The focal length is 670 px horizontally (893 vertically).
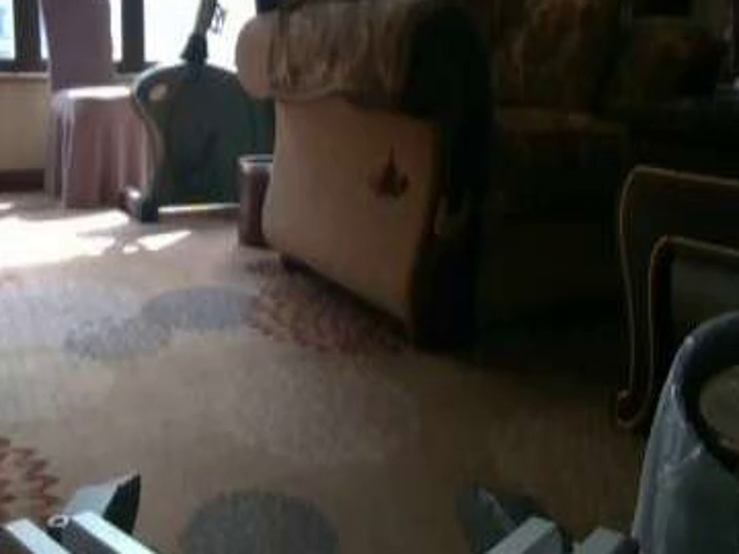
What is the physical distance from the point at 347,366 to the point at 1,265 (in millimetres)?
1348

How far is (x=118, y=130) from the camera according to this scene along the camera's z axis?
318.9 centimetres

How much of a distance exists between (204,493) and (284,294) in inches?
40.76

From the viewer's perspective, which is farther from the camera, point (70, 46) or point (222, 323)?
point (70, 46)

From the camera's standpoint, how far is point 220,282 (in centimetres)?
218.5

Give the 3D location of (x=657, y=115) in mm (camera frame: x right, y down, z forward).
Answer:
(534, -229, 1356)

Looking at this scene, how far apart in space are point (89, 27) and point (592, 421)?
3105 mm

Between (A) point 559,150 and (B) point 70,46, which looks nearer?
(A) point 559,150

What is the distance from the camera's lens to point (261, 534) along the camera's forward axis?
1.031m

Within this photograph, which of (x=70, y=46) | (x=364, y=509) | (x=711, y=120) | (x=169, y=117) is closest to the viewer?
(x=364, y=509)

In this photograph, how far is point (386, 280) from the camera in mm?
1828

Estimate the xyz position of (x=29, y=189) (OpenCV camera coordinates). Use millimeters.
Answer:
(-1885, -365, 3446)

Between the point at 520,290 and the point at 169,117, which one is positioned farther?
the point at 169,117

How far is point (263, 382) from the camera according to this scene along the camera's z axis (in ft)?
4.995

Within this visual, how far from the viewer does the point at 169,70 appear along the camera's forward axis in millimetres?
3013

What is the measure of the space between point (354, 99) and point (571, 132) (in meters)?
0.611

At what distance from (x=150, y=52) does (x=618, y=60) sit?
275.2cm

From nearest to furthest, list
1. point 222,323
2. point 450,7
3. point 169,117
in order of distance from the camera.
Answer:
point 450,7
point 222,323
point 169,117

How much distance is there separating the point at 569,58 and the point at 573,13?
0.434 ft

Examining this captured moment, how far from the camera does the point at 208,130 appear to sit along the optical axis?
3.160 meters

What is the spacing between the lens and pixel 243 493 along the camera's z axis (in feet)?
3.685

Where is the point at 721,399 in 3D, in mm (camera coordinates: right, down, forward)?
(224, 59, 471)

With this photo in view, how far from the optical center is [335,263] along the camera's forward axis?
2.041 m
